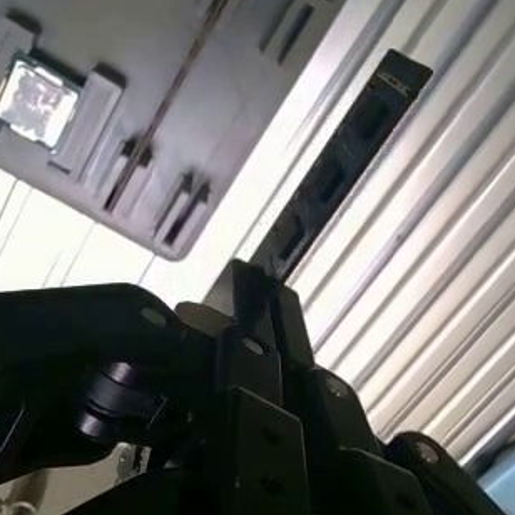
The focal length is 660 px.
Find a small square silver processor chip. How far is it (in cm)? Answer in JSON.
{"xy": [37, 99], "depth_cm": 32.5}
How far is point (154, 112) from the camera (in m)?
0.337
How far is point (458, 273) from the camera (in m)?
0.388
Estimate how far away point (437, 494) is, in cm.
10.5
